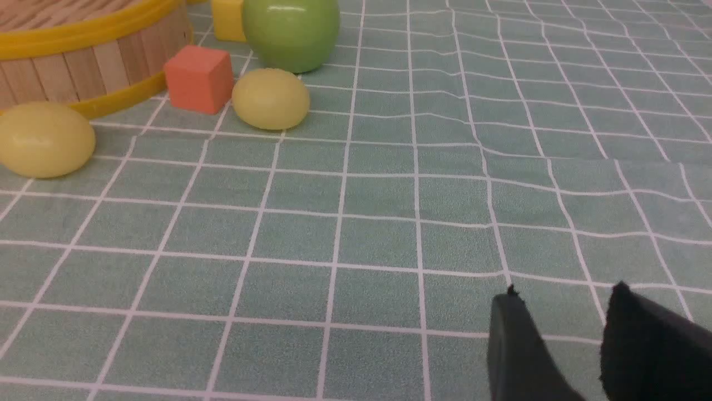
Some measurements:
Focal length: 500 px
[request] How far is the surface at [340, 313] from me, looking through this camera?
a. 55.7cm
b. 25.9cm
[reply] b.
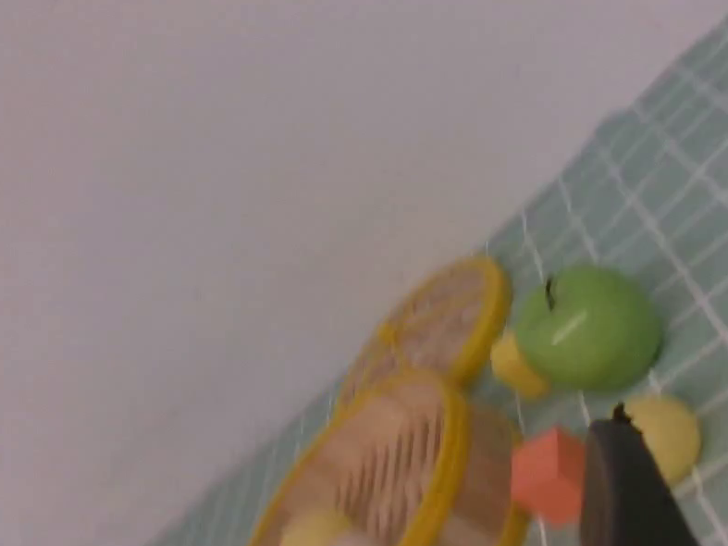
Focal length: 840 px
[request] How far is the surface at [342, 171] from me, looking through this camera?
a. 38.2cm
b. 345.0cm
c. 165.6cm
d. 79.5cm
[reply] d.
